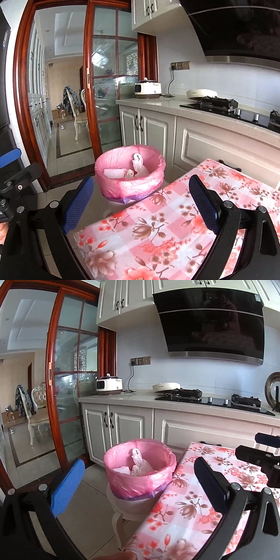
Which sits closer to the camera, the spot at <153, 54> or the floral table @ <194, 226>, in this frame? Answer: the floral table @ <194, 226>
In terms of depth, which comes first from the camera: the spot at <75, 178> or the spot at <64, 95>? Answer: the spot at <75, 178>
Need the camera-distance difference: the spot at <29, 137> minus the spot at <184, 210>. Answer: around 2.1 feet
Along the viewing direction, how far away is the spot at <143, 60>? Answer: around 4.7 feet
Estimate how far from the lens the spot at <148, 59> is. Answer: around 4.8 feet
how far away is the spot at <29, 137> from the floral table @ <194, 226> Answer: around 4.8 feet
